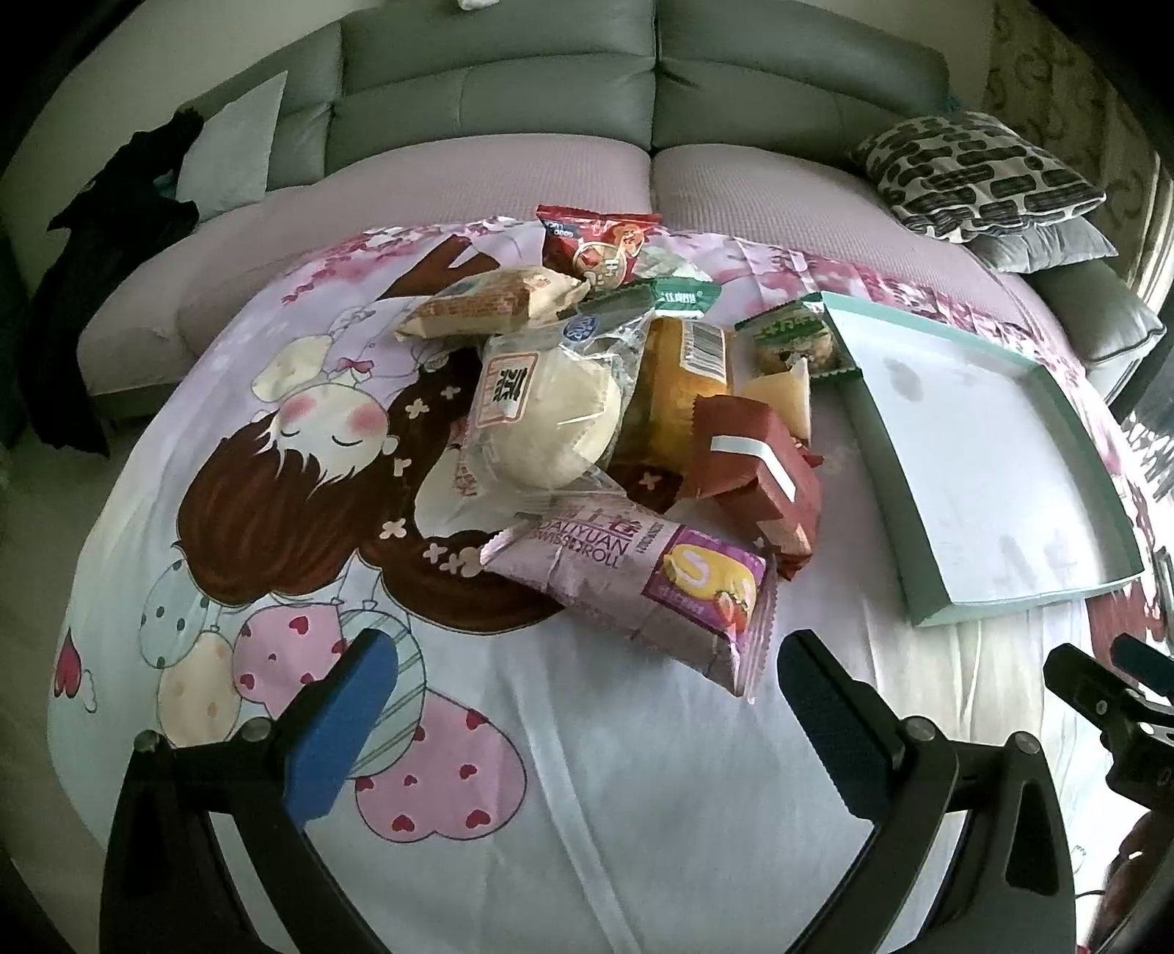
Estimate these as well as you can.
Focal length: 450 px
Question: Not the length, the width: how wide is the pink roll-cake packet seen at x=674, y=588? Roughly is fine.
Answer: Maybe 4 centimeters.

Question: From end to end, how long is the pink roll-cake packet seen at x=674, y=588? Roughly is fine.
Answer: It comes to about 9 centimeters.

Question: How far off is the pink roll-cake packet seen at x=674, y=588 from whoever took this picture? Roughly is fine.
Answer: The camera is 14 centimeters from the pink roll-cake packet seen at x=674, y=588.

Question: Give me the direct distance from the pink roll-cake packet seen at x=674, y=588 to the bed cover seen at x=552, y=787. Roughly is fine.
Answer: Somewhere around 8 centimeters.

